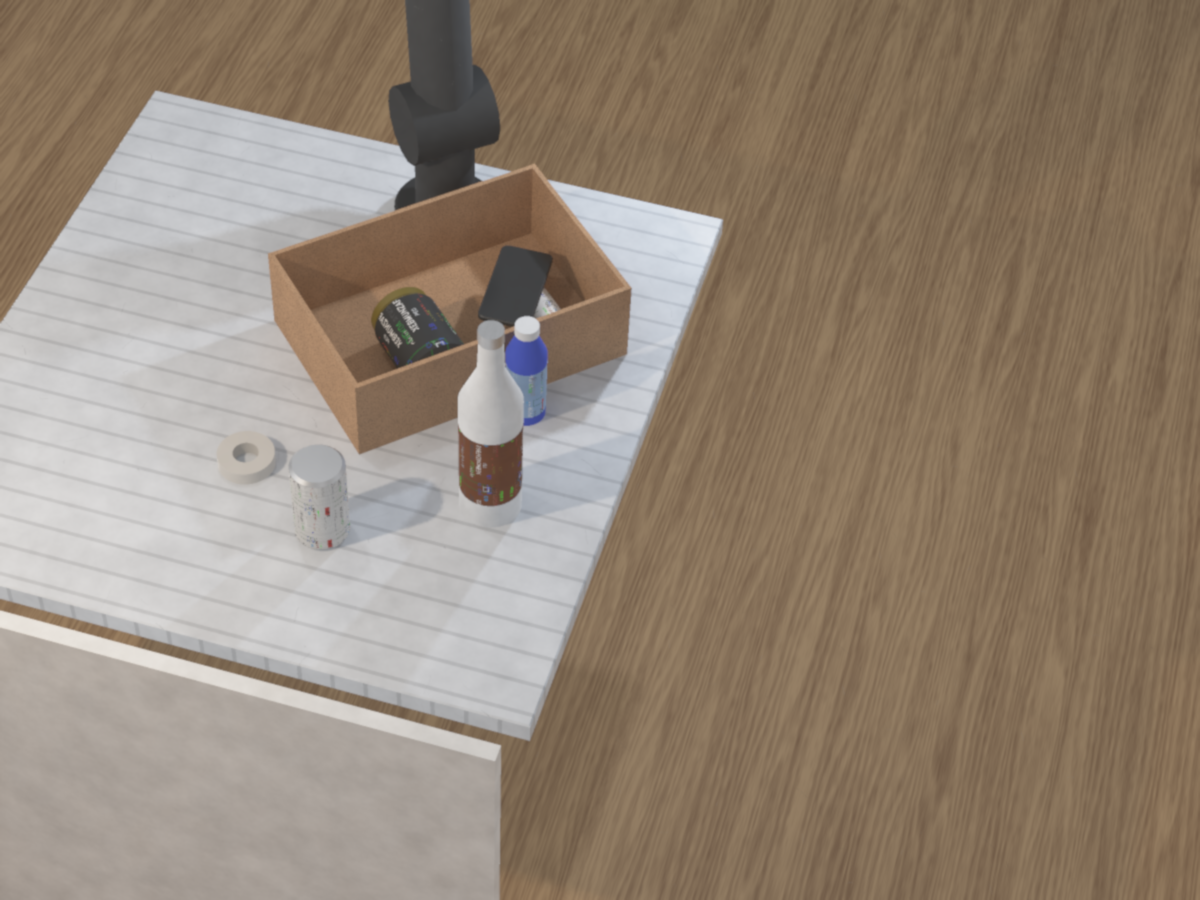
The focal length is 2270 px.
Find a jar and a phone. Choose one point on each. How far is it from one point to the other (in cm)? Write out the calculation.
Jar: pixel (412, 327), depth ≈ 282.2 cm
Phone: pixel (515, 285), depth ≈ 290.8 cm
Offset in the image plane ≈ 13.8 cm
Depth offset = 290.8 - 282.2 = 8.6 cm
Total distance = sqrt(offset in the image plane^2 + depth offset^2) = sqrt(13.8^2 + 8.6^2) = 16.3 cm
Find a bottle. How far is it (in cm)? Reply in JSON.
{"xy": [529, 368], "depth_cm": 276.0}
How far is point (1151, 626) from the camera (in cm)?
366.7
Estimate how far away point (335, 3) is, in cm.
465.1
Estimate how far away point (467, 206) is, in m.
2.97
